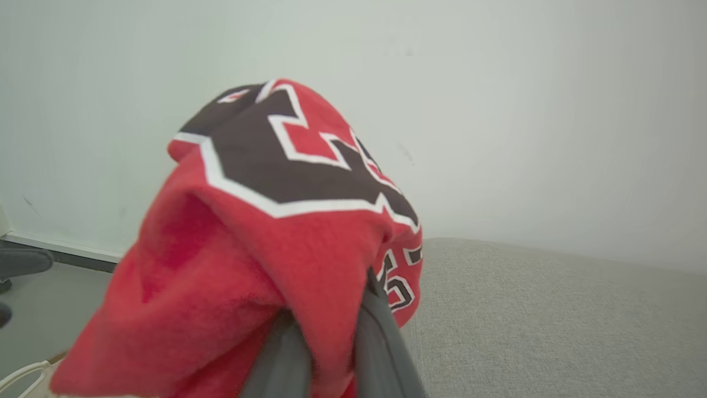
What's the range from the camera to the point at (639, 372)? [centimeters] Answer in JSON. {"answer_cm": 25.7}
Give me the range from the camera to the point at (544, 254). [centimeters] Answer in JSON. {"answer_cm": 45.6}
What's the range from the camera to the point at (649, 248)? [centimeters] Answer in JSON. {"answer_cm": 61.6}
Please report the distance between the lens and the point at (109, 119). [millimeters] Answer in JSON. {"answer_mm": 614}
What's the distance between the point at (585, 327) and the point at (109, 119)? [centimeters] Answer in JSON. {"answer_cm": 86.3}
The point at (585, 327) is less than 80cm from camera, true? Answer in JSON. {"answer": true}
